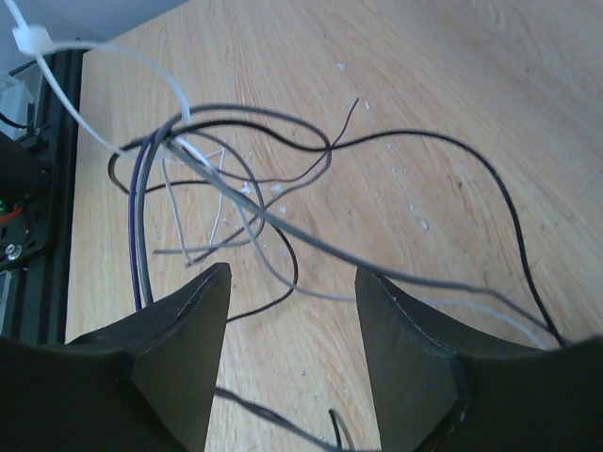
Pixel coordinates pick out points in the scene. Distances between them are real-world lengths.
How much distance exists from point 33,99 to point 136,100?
7.76 inches

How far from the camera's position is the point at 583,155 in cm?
25.4

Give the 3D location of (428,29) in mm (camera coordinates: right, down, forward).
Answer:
(123, -197, 363)

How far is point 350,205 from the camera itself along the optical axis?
0.29 metres

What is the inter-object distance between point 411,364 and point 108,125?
1.553ft

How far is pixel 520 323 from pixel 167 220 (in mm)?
286

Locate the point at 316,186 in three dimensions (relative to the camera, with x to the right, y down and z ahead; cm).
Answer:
(1.0, -3.4, 30.7)

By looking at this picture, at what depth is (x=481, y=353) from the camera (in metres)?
0.06

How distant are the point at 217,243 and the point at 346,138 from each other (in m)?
0.14

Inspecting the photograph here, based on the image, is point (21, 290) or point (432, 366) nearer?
point (432, 366)

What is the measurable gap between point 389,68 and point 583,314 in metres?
0.26

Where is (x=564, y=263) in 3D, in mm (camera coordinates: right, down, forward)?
(160, 21, 224)

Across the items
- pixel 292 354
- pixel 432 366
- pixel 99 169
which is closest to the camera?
pixel 432 366

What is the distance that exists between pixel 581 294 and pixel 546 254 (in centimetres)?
2.9

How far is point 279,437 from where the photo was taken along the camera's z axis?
0.728 feet

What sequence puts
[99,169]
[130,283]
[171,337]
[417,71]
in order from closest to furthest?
[171,337]
[130,283]
[417,71]
[99,169]

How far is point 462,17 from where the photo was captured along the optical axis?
1.174 ft

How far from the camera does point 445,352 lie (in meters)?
0.06

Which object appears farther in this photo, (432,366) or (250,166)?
(250,166)

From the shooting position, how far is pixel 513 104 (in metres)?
0.29

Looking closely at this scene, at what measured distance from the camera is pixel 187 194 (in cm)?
34.6

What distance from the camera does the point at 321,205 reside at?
11.66 inches

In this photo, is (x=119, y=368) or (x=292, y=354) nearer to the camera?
(x=119, y=368)
